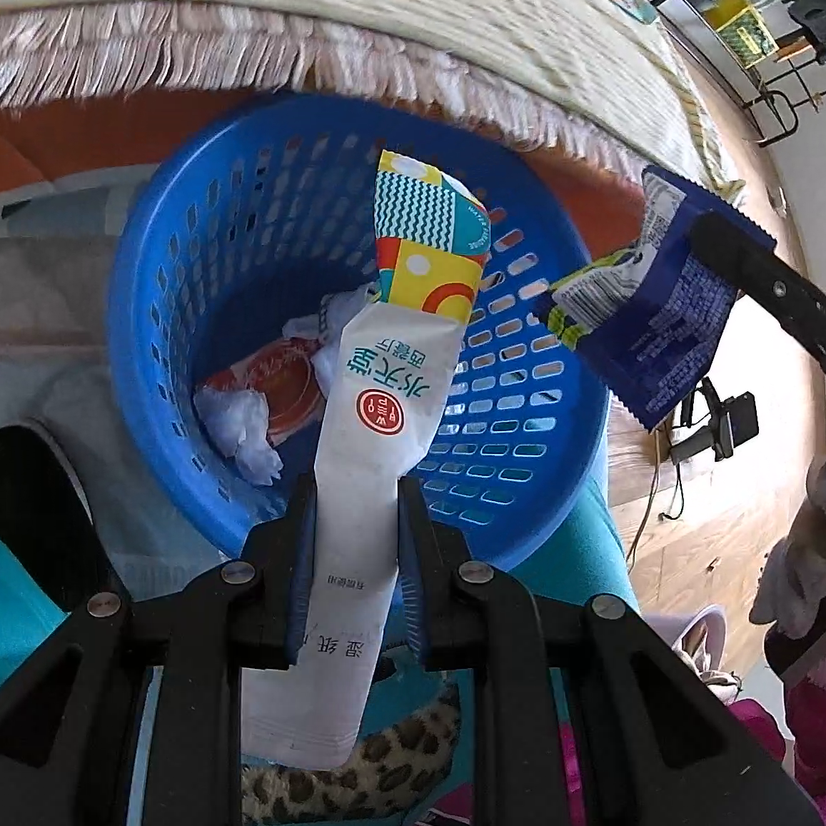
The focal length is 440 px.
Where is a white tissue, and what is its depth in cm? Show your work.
Location: (235, 417)
Edge pixels: (225, 391), (269, 484)
Size in the image = √((269 − 225)² + (484 − 391)²) = 103 px
Actual size ≈ 8.4 cm
Distance = focal length × actual size / size in the image = 440 × 8.4 / 103 = 35.9 cm
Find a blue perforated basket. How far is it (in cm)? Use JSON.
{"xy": [254, 221], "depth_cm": 28.1}
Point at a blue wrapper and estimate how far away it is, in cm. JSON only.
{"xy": [643, 314], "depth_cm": 12.5}
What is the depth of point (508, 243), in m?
0.266
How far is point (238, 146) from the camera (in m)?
0.183
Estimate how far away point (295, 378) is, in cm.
38.6
